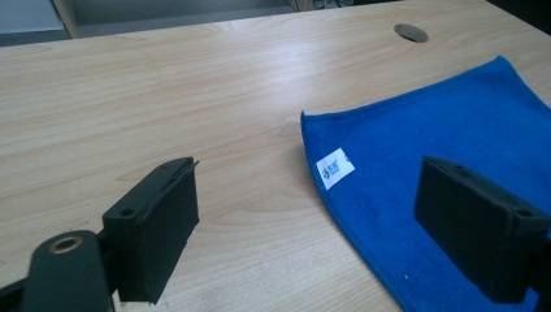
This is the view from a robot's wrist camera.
Looking at the white label @ [335, 168], how wide is it in millimeters?
21 mm.

The blue cloth @ [442, 130] from the white label @ [335, 168], distance in millimeters?
130 mm.

